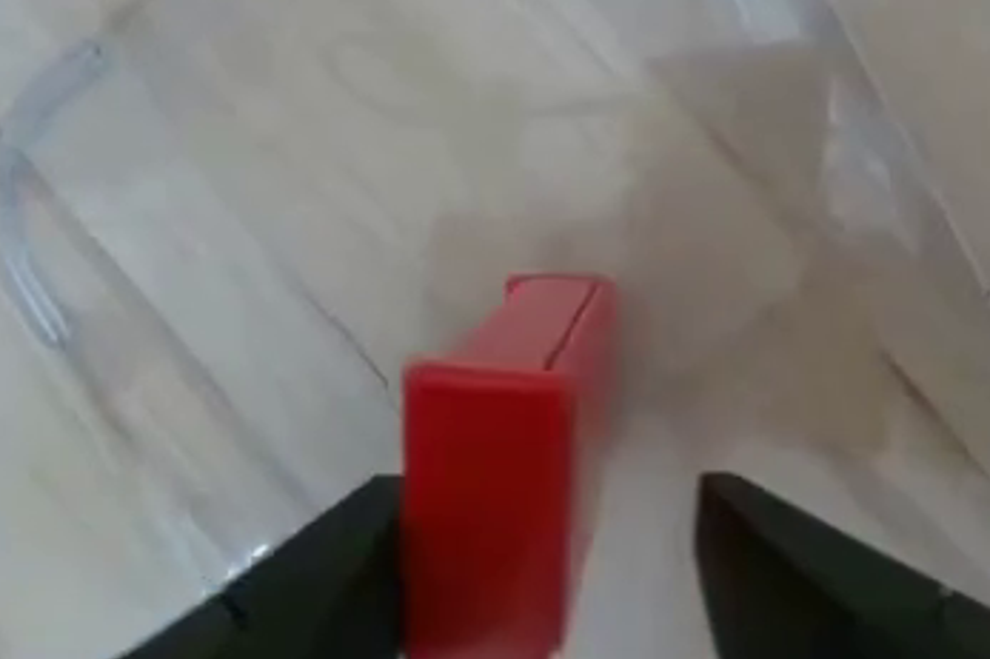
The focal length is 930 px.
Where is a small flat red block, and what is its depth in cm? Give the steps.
Location: (500, 474)
Endpoints: (404, 459), (576, 485)
Span in pixels = sqrt((576 - 404)^2 + (485 - 459)^2) = 174 px
Physical span ≈ 1.7 cm
Distance = focal length * physical span / span in pixels = 930 * 1.7 / 174 = 9.1 cm
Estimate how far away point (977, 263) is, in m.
0.14
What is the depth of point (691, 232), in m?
0.15
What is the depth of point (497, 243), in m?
0.15
